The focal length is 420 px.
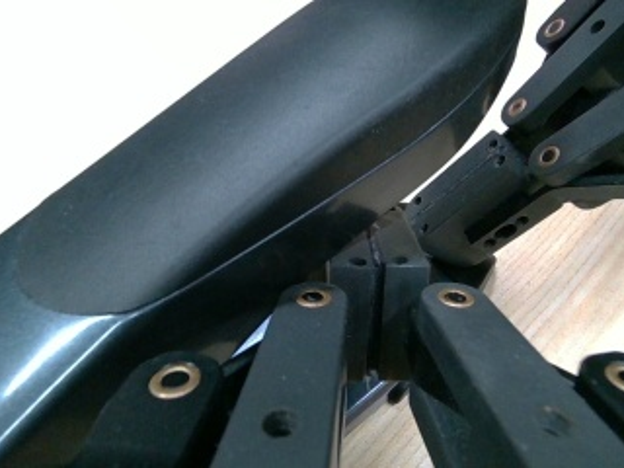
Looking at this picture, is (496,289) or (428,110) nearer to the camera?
(428,110)

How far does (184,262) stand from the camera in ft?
0.244

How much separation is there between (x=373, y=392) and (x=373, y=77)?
0.089m

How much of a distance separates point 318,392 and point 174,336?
2.8cm

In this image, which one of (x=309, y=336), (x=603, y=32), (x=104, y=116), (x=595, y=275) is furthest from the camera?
(x=104, y=116)

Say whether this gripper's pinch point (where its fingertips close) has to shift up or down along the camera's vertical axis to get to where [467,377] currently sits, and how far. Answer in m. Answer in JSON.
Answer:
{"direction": "down", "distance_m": 0.018}

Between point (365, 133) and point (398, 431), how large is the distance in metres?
0.090

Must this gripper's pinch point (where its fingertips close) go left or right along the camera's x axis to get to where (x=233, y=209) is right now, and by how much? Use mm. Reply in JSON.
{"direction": "left", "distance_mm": 29}

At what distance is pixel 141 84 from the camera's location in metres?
0.250

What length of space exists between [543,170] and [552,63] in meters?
0.029

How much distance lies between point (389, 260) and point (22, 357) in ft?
0.220

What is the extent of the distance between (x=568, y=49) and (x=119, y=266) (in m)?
0.112

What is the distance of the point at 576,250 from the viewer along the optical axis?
151 millimetres

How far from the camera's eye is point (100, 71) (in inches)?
10.39

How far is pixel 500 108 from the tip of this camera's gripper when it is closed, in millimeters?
137

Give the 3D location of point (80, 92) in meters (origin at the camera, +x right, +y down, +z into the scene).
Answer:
(-0.134, -0.082, 0.252)

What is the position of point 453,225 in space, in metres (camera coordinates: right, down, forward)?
(0.044, -0.003, 0.128)

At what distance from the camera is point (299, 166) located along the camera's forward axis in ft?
0.246

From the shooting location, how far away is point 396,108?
0.244ft

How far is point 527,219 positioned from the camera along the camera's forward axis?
4.55 inches

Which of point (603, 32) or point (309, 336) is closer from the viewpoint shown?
point (309, 336)

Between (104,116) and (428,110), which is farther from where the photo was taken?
(104,116)

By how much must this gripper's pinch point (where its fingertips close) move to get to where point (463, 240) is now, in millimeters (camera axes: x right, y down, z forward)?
(33, 0, 21)

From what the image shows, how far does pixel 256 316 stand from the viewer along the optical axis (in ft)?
0.261

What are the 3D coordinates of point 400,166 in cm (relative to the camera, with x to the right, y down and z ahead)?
(1.8, -1.3, 8.4)

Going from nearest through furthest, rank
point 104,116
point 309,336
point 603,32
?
point 309,336
point 603,32
point 104,116

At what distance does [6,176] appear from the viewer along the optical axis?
0.212 metres
